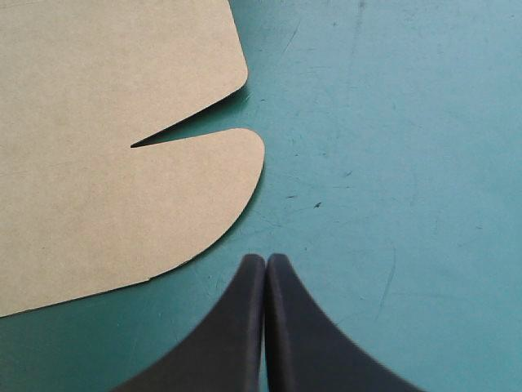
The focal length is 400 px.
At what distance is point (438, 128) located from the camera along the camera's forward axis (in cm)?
29.7

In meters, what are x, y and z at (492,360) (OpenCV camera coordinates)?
(0.125, 0.099, 0.220)

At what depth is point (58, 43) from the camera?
347 millimetres

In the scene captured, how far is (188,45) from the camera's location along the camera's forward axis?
343 millimetres

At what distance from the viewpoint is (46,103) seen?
1.029ft

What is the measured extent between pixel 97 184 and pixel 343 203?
0.17m

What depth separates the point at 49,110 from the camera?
0.31 m

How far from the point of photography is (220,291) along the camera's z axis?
0.792ft

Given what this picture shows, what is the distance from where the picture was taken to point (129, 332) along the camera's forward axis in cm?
23.1

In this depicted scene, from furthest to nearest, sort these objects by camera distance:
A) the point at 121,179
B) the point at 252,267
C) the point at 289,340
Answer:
the point at 121,179 → the point at 252,267 → the point at 289,340

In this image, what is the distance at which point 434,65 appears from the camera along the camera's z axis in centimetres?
32.9

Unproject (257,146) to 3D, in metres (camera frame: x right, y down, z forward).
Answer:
(-0.002, -0.022, 0.290)

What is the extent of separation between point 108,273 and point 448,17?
34.3 centimetres

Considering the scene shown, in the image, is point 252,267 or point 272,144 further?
point 272,144

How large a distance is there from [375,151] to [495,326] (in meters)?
0.13

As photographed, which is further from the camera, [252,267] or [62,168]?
[62,168]

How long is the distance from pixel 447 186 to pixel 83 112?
26.9 cm

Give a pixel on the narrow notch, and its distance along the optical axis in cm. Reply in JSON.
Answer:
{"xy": [164, 141], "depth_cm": 29.9}
